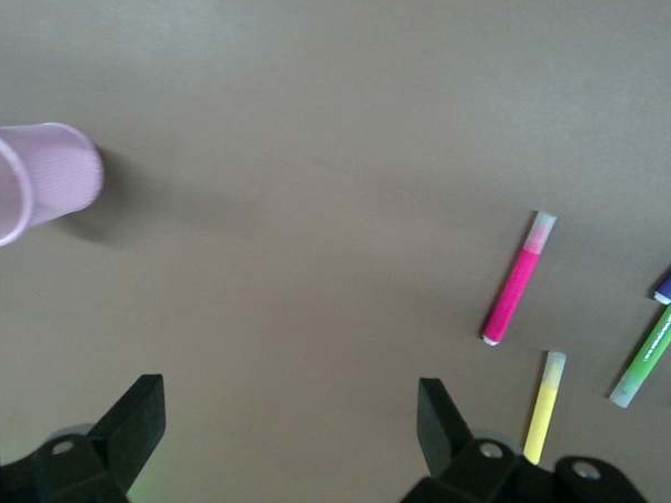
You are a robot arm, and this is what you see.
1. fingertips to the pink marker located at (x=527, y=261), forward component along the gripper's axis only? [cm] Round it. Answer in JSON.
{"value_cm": 22}
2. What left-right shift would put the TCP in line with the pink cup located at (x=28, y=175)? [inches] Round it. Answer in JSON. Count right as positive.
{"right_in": -8}
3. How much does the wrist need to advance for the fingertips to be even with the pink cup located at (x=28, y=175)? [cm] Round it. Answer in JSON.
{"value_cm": 15}
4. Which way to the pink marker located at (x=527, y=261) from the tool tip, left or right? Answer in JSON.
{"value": "right"}
